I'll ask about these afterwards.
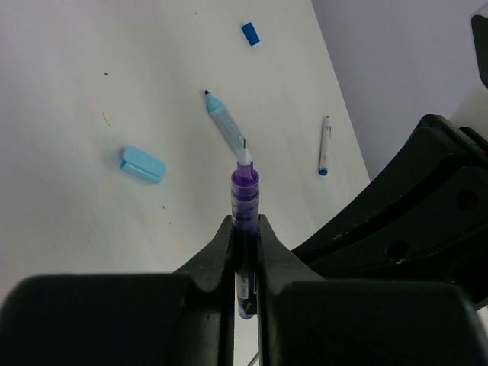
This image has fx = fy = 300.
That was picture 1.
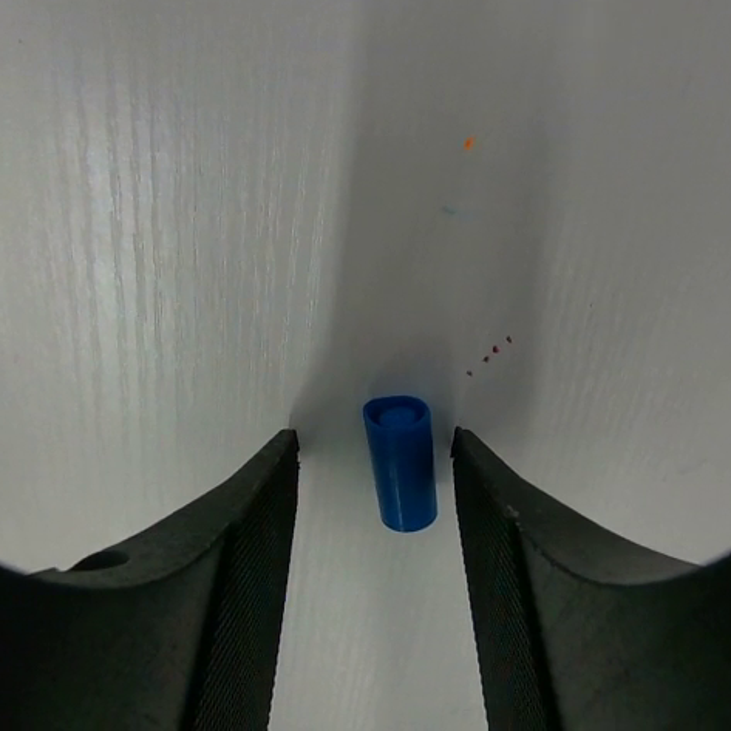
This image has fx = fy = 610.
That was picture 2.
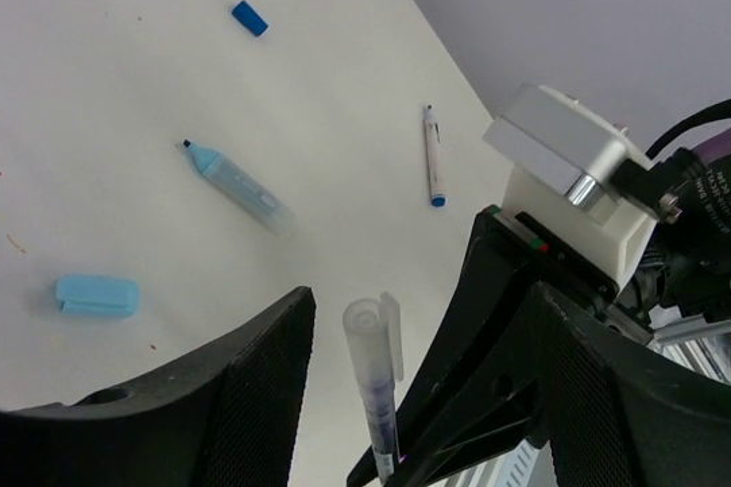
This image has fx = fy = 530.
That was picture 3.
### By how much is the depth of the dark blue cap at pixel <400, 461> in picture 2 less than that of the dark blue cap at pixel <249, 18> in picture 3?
13.6 in.

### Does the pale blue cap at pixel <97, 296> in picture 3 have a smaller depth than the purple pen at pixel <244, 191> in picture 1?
No.

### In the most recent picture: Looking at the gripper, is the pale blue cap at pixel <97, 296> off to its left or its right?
Left.

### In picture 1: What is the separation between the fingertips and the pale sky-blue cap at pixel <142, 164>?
6.3 in.

